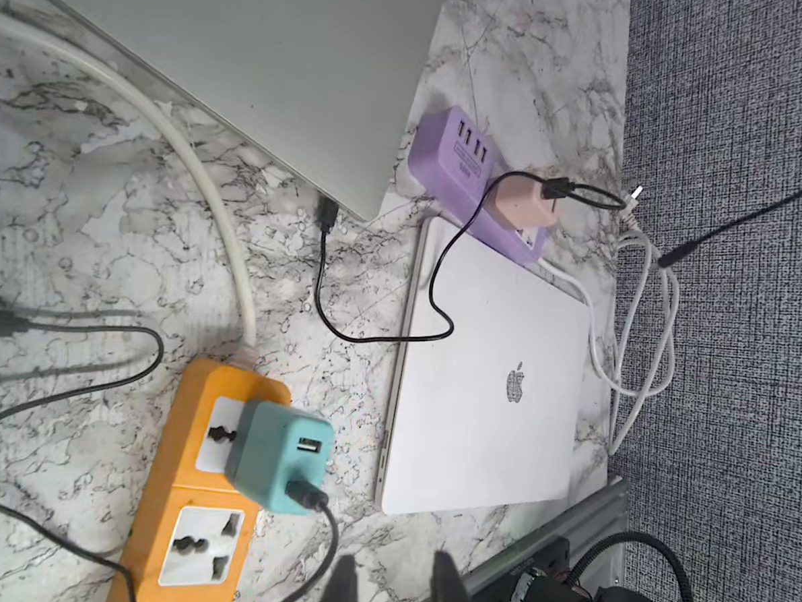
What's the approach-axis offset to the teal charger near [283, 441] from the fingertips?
8.9cm
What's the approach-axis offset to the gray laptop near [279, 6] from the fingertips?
23.0cm
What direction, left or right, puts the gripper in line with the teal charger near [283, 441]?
left
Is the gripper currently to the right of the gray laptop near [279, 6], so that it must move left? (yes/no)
yes
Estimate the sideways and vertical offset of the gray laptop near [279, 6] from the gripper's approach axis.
5.7cm left / 11.9cm up
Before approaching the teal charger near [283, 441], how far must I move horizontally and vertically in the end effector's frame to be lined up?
4.3cm left / 4.4cm down
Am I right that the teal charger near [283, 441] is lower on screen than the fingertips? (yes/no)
no
